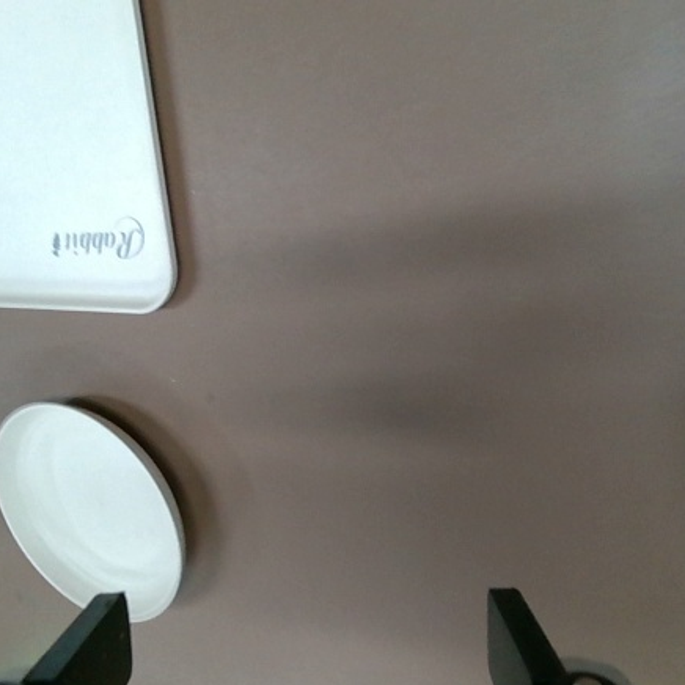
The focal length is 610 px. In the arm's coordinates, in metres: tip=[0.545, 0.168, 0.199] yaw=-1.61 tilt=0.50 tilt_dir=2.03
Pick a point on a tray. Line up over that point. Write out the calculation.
Tray: at (18, 150)
Going straight down, the gripper lands at: (483, 373)
Error right in the picture: about -0.327 m
Error up in the picture: about 0.121 m
Picture right, in the arm's axes = (cos(yaw), sin(yaw)) = (cos(-1.61), sin(-1.61)) = (-0.039, -0.999)
Picture up, in the arm's axes = (-sin(yaw), cos(yaw)) = (0.999, -0.039)
Move = error right * picture right + error up * picture up = -0.327 * (-0.039, -0.999) + 0.121 * (0.999, -0.039) = (0.134, 0.322) m
New position = tip + move = (0.545, 0.168) + (0.134, 0.322) = (0.679, 0.490) m
Length of the move = sqrt(0.134^2 + 0.322^2) = 0.349 m
Lined up to begin with (within 0.02 m)? 0.349 >= 0.02, so no
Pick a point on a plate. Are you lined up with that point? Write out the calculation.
Plate: at (87, 506)
Going straight down, the gripper lands at: (483, 373)
Error right in the picture: about -0.329 m
Error up in the picture: about -0.165 m
Picture right, in the arm's axes = (cos(yaw), sin(yaw)) = (cos(-1.61), sin(-1.61)) = (-0.039, -0.999)
Picture up, in the arm's axes = (-sin(yaw), cos(yaw)) = (0.999, -0.039)
Move = error right * picture right + error up * picture up = -0.329 * (-0.039, -0.999) + (-0.165) * (0.999, -0.039) = (-0.152, 0.335) m
New position = tip + move = (0.545, 0.168) + (-0.152, 0.335) = (0.393, 0.503) m
Length of the move = sqrt((-0.152)^2 + 0.335^2) = 0.368 m
Lined up (within 0.02 m)? 0.368 >= 0.02, so no
